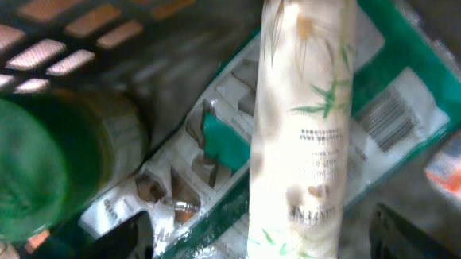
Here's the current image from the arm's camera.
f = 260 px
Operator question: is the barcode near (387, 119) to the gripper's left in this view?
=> no
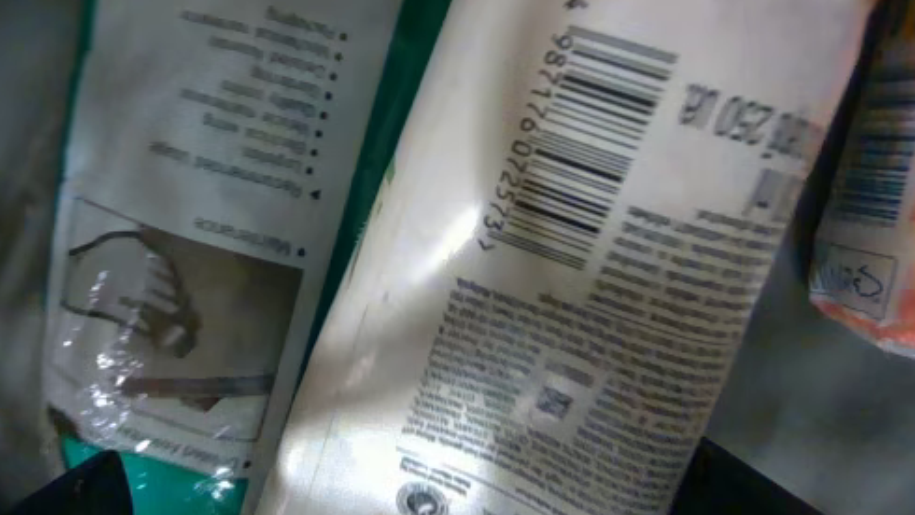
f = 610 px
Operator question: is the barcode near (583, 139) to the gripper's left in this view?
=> no
